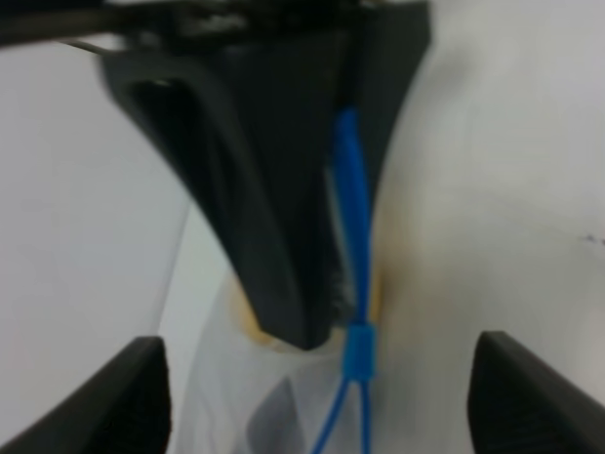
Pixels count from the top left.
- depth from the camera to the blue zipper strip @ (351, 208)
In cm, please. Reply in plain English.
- Close to 12.4 centimetres.
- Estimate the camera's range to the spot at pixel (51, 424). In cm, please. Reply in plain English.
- I'd say 8.8 centimetres.
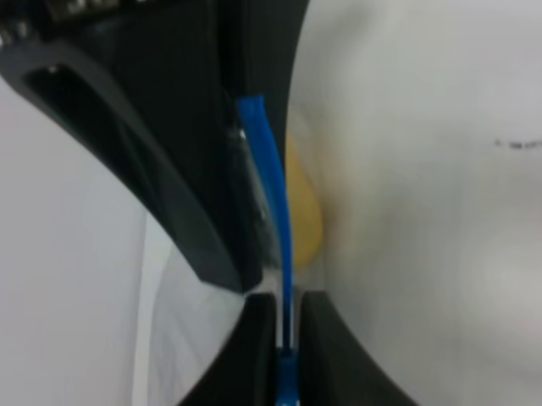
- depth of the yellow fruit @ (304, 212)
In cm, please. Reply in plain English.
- Close to 28.3 centimetres.
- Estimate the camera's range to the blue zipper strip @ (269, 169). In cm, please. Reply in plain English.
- I'd say 11.2 centimetres.
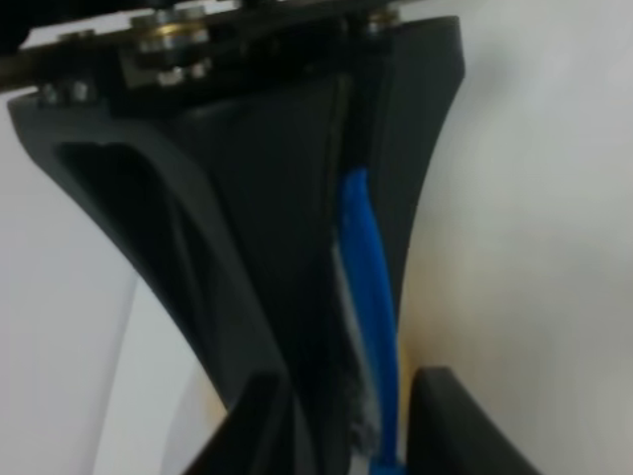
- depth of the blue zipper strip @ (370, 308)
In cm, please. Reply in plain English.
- Close to 12.4 centimetres.
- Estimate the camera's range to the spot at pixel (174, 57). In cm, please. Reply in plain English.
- I'd say 9.7 centimetres.
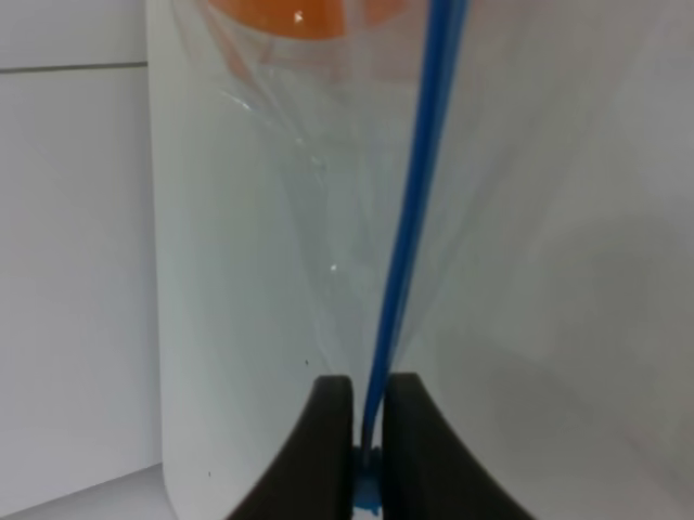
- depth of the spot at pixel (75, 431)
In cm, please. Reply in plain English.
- Close to 59.2 centimetres.
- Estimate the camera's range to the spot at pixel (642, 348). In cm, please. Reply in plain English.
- I'd say 18.1 centimetres.
